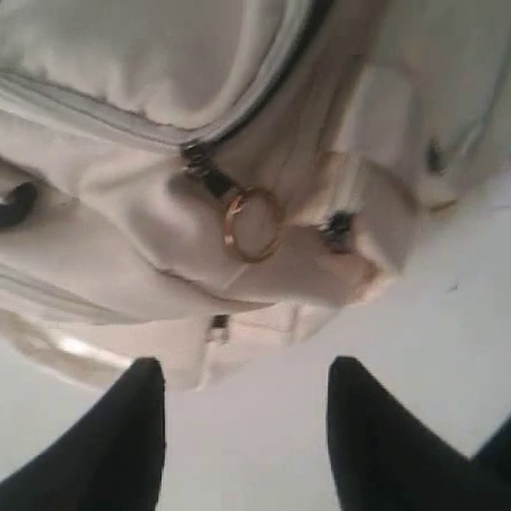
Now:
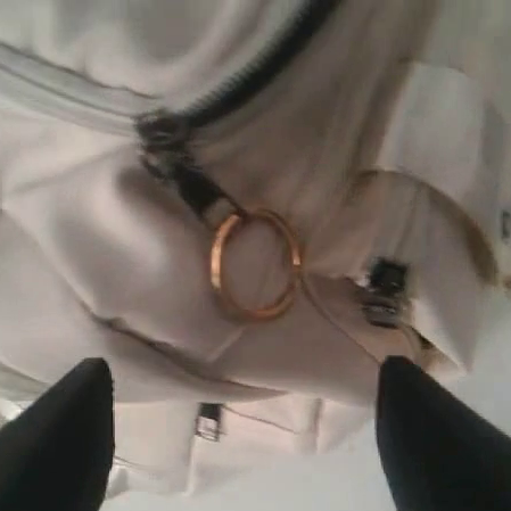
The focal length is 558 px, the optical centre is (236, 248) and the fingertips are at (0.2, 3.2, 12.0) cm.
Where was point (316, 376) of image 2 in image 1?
[295, 289]
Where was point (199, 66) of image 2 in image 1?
[220, 107]
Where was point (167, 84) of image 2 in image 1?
[200, 122]
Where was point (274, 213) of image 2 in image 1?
[265, 190]
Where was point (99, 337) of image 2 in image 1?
[158, 281]
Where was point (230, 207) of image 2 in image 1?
[237, 190]
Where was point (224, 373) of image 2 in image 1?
[234, 295]
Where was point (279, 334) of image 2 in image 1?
[269, 265]
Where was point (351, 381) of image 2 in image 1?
[318, 290]
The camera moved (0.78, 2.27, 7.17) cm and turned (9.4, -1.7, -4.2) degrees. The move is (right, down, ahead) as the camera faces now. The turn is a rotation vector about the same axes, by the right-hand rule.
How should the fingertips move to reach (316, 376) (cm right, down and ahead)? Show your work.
Same point in image 1: (295, 289)
Lens distortion: small, but there's too little parallax to triangulate reliably
Estimated depth: about 16.6 cm
Right of the camera = (x - centre x) * depth / focal length = (316 - 236) * 16.6 / 558 = 2.4 cm
Down from the camera = (y - centre y) * depth / focal length = (376 - 248) * 16.6 / 558 = 3.8 cm
From the fingertips = (right, down, depth) - fingertips = (2.4, 3.8, 16.6) - (0.2, 3.2, 12.0) = (2.2, 0.6, 4.6) cm
Between the fingers? no
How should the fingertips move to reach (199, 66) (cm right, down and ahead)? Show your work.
Same point in image 1: (220, 107)
Lens distortion: small
Without the rotation = (220, 107) rotated by (-9.4, 1.7, 4.2) degrees = (244, 201)
Shift in y = 201 - 66 = 135 px
Pixels from centre = 201 - 248 = -47 px
Depth = (focal length * move down - pixels from centre * move ahead) / shift = (558 * 2.27 - (-47) * 7.17) / 135 = (1266.66 - (-336.99)) / 135 = 1603.65 / 135 = 11.9 cm
Right of the camera = (x - centre x) * depth / focal length = (199 - 236) * 11.9 / 558 = -0.8 cm
Down from the camera = (y - centre y) * depth / focal length = (66 - 248) * 11.9 / 558 = -3.9 cm
From the fingertips = (right, down, depth) - fingertips = (-0.8, -3.9, 11.9) - (0.2, 3.2, 12.0) = (-1.0, -7.1, -0.1) cm
Between the fingers? no
